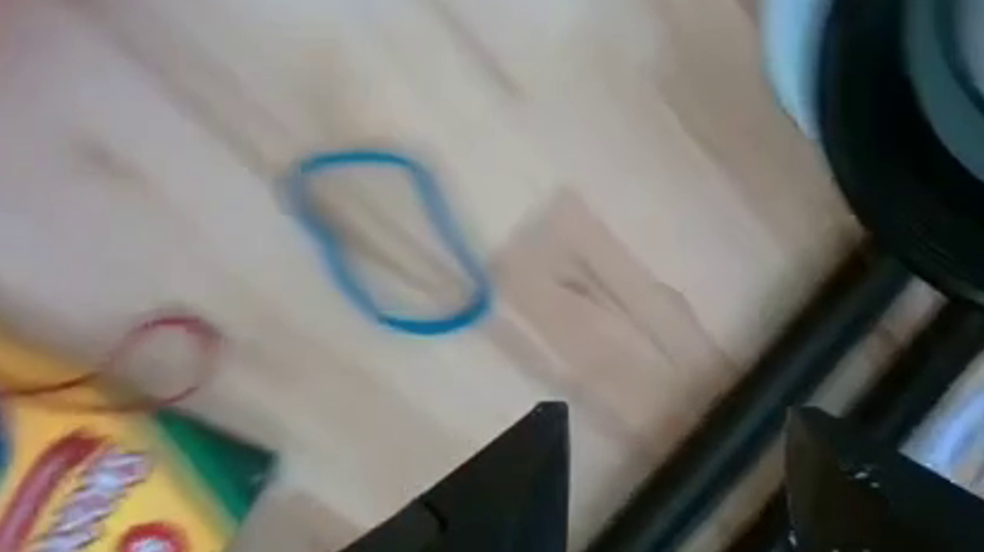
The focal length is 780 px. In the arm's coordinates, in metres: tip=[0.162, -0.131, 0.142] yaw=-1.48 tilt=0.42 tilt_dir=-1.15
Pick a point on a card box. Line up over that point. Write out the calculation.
Card box: at (10, 471)
Where the gripper would land: (449, 258)
Error right in the image ≈ -0.122 m
Error up in the image ≈ -0.049 m
Image right, in the arm's axes = (cos(yaw), sin(yaw)) = (cos(-1.48), sin(-1.48)) = (0.091, -0.996)
Image up, in the arm's axes = (-sin(yaw), cos(yaw)) = (0.996, 0.091)
Move = error right × image right + error up × image up = -0.122 × (0.091, -0.996) + (-0.049) × (0.996, 0.091) = (-0.060, 0.117) m
Target = tip + move = (0.162, -0.131) + (-0.060, 0.117) = (0.102, -0.014) m
Distance to move = √((-0.060)² + 0.117²) = 0.131 m
Lined up before moving (within 0.02 m)? 0.131 ≥ 0.02, so no
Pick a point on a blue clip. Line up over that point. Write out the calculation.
Blue clip: at (388, 240)
Where the gripper would land: (449, 258)
Error right in the image ≈ -0.019 m
Error up in the image ≈ 0.007 m
Image right, in the arm's axes = (cos(yaw), sin(yaw)) = (cos(-1.48), sin(-1.48)) = (0.091, -0.996)
Image up, in the arm's axes = (-sin(yaw), cos(yaw)) = (0.996, 0.091)
Move = error right × image right + error up × image up = -0.019 × (0.091, -0.996) + 0.007 × (0.996, 0.091) = (0.005, 0.020) m
Target = tip + move = (0.162, -0.131) + (0.005, 0.020) = (0.167, -0.111) m
Distance to move = √(0.005² + 0.020²) = 0.021 m
Lined up before moving (within 0.02 m)? 0.021 ≥ 0.02, so no
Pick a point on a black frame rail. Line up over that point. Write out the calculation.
Black frame rail: at (736, 431)
Where the gripper would land: (449, 258)
Error right in the image ≈ 0.104 m
Error up in the image ≈ -0.072 m
Image right, in the arm's axes = (cos(yaw), sin(yaw)) = (cos(-1.48), sin(-1.48)) = (0.091, -0.996)
Image up, in the arm's axes = (-sin(yaw), cos(yaw)) = (0.996, 0.091)
Move = error right × image right + error up × image up = 0.104 × (0.091, -0.996) + (-0.072) × (0.996, 0.091) = (-0.062, -0.110) m
Target = tip + move = (0.162, -0.131) + (-0.062, -0.110) = (0.100, -0.241) m
Distance to move = √((-0.062)² + (-0.110)²) = 0.126 m
Lined up before moving (within 0.02 m)? 0.126 ≥ 0.02, so no
